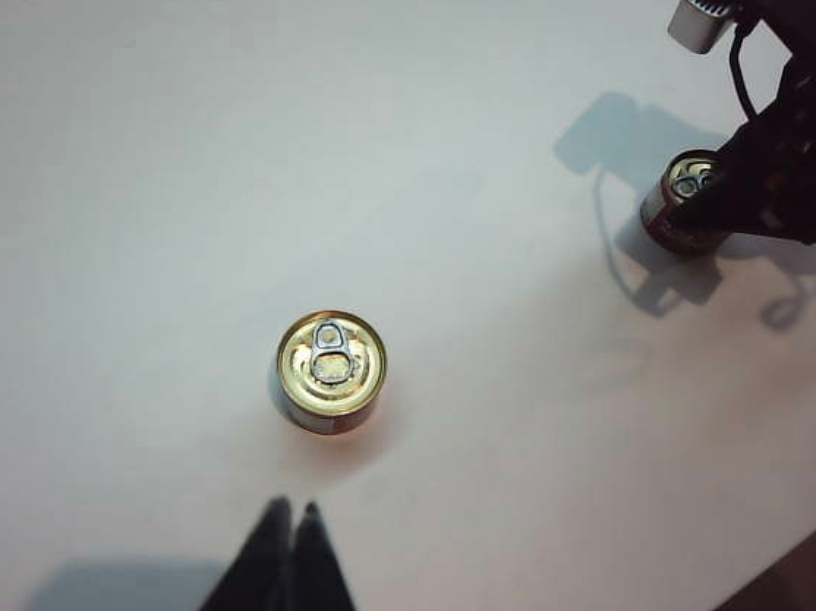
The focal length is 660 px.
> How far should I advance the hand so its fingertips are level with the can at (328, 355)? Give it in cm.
I'd say 16.8 cm.
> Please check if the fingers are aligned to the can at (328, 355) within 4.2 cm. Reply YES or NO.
NO
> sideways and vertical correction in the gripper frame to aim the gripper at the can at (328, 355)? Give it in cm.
It's 0.6 cm left and 9.6 cm down in the gripper's frame.
